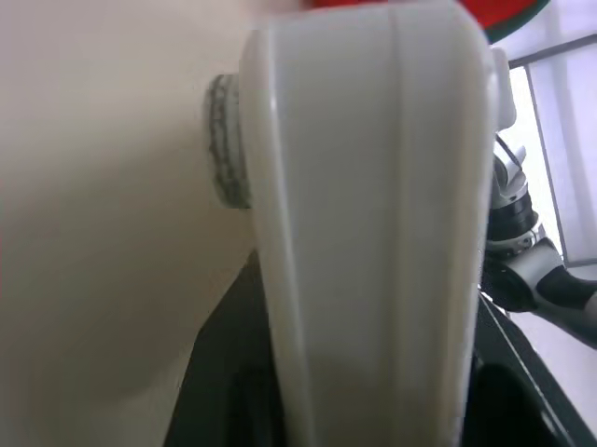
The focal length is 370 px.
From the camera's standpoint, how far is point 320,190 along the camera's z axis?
5.6 cm

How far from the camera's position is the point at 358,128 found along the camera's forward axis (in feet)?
0.180

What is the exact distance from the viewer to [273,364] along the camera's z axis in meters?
0.060

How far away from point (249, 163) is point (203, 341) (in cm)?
3.2

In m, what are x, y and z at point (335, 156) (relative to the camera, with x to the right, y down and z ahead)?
(0.006, -0.010, 0.056)

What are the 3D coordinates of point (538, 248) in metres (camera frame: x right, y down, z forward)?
(0.230, 0.022, 0.350)

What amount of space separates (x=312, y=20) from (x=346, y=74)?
0.034 ft

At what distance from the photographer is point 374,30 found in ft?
0.178

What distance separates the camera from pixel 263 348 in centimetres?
6.1

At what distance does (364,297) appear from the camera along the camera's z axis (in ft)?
0.191

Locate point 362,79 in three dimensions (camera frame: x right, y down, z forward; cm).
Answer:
(0.9, -2.1, 5.4)

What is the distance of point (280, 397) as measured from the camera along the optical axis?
6.1 centimetres

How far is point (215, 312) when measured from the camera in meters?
0.068

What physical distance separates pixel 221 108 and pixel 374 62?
25 mm

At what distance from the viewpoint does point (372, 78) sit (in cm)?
5.4

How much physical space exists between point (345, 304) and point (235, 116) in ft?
0.114
